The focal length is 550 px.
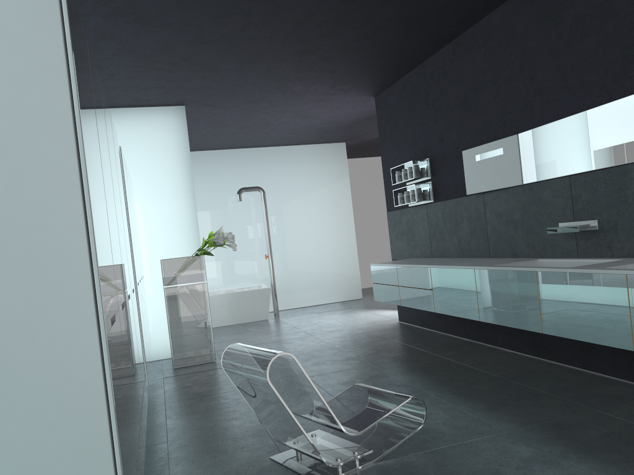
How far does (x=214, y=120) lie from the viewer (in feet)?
31.2

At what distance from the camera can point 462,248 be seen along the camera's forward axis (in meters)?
7.07

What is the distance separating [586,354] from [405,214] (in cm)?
383

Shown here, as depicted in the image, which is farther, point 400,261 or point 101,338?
point 400,261

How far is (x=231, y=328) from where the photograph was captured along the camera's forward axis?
10.6 m

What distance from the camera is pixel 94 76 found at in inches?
108

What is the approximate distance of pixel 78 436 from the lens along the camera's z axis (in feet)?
6.15

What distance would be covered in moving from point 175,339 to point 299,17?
4418mm

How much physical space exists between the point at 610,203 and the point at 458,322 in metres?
3.08

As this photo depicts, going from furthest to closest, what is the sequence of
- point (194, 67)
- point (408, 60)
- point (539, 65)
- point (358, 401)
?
point (408, 60), point (194, 67), point (539, 65), point (358, 401)

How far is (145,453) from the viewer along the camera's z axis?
14.2ft

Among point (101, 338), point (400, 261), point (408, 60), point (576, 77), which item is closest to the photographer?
point (101, 338)

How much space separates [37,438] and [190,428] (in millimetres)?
3126

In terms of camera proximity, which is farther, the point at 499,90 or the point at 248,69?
the point at 248,69

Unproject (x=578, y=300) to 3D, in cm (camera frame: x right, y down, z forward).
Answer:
(200, 39, 420)

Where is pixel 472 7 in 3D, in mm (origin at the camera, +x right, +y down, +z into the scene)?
(1635, -2558, 5787)

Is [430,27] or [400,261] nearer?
[430,27]

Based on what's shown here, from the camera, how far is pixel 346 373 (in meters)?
6.16

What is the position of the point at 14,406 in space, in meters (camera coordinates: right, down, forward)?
(-1.00, 0.52, 1.82)

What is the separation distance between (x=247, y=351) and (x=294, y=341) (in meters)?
4.99

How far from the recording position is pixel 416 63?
7538 mm

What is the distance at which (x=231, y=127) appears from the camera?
33.5 ft

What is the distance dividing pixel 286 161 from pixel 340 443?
9.53 meters
